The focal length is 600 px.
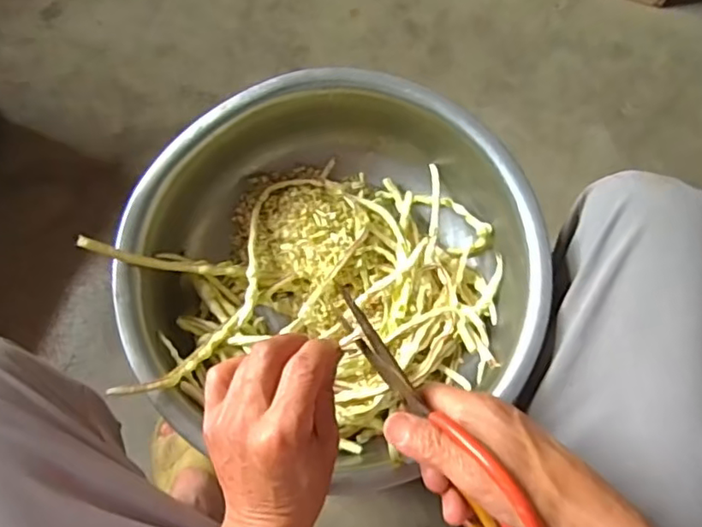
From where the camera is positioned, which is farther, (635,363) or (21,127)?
(21,127)

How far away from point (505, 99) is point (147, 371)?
2.623 feet

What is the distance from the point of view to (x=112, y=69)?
103.3 centimetres

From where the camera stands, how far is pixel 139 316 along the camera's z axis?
0.49 m

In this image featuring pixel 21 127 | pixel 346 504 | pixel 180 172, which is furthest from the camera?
pixel 21 127

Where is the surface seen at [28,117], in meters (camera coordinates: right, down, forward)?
(-0.540, -0.245, 0.998)

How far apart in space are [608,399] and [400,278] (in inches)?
7.79

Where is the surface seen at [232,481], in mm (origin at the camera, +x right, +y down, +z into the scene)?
(-73, 134, 367)

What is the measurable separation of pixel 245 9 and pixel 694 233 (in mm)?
910

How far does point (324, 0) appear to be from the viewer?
111.6cm

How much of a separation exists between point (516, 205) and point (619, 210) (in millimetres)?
79

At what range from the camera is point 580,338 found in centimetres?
45.7

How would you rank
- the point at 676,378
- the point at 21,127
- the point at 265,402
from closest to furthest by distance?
the point at 265,402 < the point at 676,378 < the point at 21,127

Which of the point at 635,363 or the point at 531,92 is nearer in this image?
the point at 635,363

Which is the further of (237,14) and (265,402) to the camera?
(237,14)

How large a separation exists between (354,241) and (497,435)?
25.6 cm

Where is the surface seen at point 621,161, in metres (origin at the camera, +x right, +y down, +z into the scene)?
(0.455, -0.172, 1.003)

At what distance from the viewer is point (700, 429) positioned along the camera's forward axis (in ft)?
1.32

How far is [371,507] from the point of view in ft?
2.63

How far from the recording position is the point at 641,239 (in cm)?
44.3

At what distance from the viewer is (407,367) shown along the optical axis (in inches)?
20.43

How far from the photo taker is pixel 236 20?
1.08 m

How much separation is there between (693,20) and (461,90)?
0.44 m
